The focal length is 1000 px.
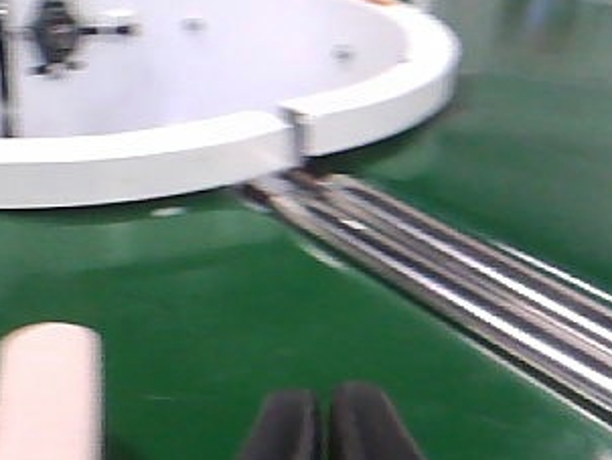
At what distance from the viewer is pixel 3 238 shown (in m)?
0.59

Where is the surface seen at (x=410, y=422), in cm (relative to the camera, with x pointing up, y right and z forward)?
(-8.5, 4.6, 44.5)

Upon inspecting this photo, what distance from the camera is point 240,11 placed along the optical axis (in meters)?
1.12

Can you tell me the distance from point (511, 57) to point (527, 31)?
11.6 cm

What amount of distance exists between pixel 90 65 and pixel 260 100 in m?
0.20

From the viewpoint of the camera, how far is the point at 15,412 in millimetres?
357

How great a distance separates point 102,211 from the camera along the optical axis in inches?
24.99

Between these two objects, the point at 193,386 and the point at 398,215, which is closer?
the point at 193,386

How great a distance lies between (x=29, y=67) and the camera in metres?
1.11

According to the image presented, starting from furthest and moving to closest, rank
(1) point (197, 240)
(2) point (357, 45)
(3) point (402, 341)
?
(2) point (357, 45), (1) point (197, 240), (3) point (402, 341)

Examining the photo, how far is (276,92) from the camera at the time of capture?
44.29 inches

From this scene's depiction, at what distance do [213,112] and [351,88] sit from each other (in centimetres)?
42.8

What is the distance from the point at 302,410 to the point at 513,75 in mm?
872

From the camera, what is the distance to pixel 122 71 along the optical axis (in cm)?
115.1

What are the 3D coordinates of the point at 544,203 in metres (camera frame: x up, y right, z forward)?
(0.018, 0.161, 0.676)

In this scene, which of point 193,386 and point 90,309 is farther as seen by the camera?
point 90,309

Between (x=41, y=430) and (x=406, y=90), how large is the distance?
0.48m

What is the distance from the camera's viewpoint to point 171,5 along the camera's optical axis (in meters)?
1.14

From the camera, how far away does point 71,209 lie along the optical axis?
63.4 centimetres

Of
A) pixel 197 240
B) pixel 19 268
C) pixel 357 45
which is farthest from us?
pixel 357 45

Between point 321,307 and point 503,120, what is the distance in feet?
1.16

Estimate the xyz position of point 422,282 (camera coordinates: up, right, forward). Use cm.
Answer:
(-3.0, 6.6, 56.5)

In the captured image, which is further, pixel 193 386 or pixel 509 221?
pixel 509 221
